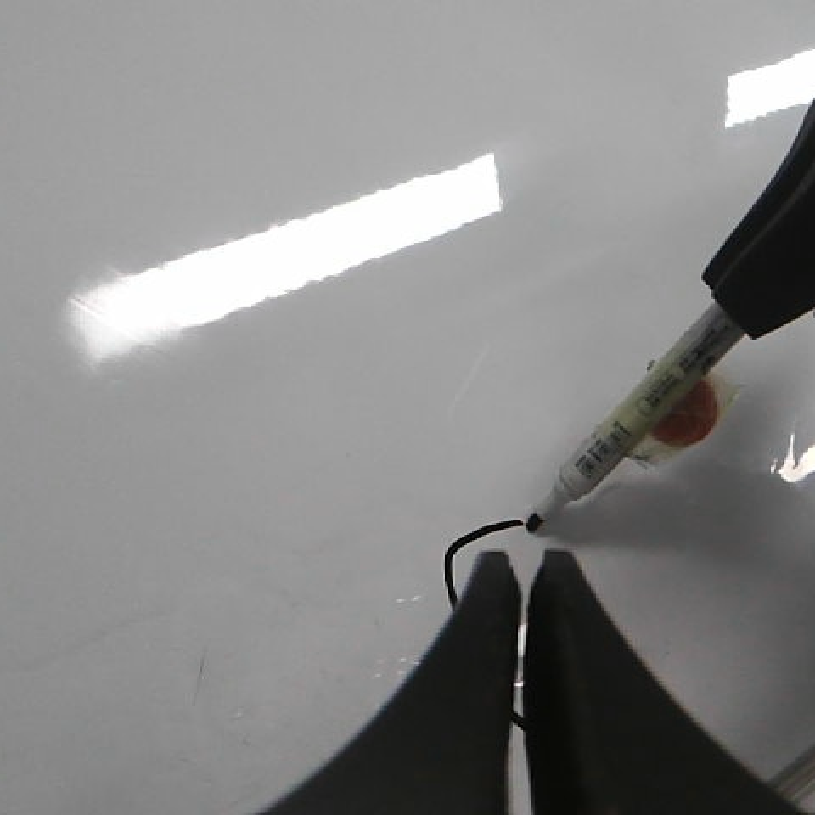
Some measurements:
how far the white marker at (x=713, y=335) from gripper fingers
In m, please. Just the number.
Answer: 0.17
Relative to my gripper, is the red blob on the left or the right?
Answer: right
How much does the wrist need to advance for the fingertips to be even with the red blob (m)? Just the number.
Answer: 0.16
